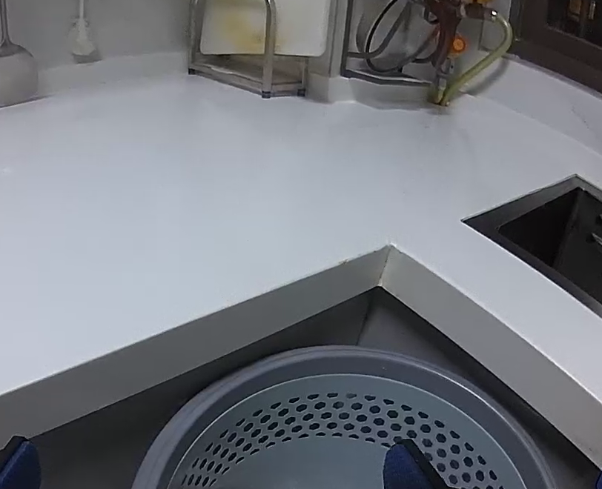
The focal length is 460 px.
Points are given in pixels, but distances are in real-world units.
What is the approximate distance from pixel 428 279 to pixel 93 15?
0.644m

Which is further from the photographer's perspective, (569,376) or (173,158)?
(173,158)

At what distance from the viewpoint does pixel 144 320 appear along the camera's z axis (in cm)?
21.1

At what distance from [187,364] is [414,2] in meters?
0.584

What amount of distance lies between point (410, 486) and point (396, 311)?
262mm

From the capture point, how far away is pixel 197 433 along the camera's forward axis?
0.807 ft

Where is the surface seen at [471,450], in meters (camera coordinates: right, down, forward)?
(0.133, 0.144, 0.296)

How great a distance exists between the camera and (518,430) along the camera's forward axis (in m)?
0.267

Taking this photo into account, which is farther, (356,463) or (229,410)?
(356,463)

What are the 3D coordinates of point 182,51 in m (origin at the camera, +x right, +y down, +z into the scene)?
(-0.197, -0.356, 0.753)

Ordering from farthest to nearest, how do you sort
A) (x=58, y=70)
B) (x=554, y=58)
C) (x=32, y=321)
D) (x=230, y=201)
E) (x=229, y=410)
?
(x=554, y=58)
(x=58, y=70)
(x=230, y=201)
(x=229, y=410)
(x=32, y=321)

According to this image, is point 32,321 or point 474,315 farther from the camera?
point 474,315

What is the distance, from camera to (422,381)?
0.308 meters

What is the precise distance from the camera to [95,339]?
19.4 centimetres

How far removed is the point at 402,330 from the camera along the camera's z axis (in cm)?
35.3

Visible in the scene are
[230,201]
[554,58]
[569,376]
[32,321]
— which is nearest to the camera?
[32,321]

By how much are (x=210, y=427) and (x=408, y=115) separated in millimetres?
598

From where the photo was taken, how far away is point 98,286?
227mm

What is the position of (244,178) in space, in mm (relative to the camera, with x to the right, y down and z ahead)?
(-46, -56, 376)

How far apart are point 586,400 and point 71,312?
0.295 meters

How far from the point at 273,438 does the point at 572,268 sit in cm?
55.8

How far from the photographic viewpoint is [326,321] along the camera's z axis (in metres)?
0.332

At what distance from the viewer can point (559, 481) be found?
253mm
